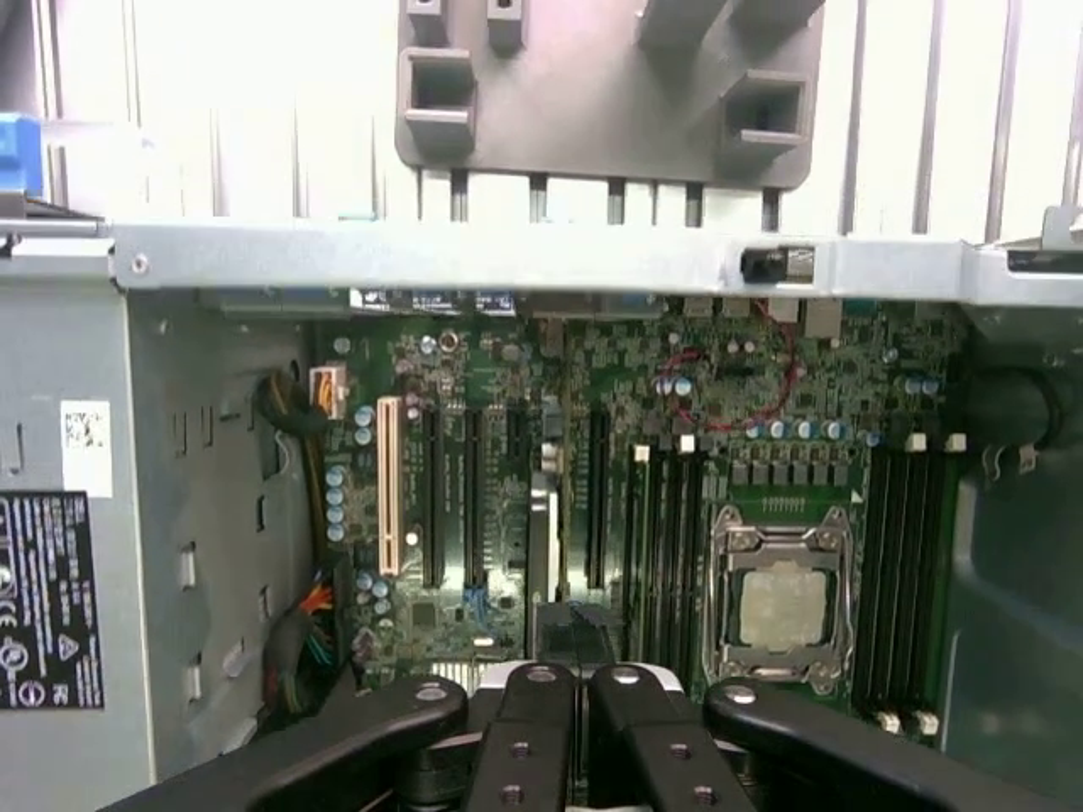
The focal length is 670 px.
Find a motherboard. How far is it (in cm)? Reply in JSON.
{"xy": [713, 474], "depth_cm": 33.5}
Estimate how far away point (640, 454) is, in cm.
31.2
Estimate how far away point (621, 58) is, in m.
0.33
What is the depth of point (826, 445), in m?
0.33
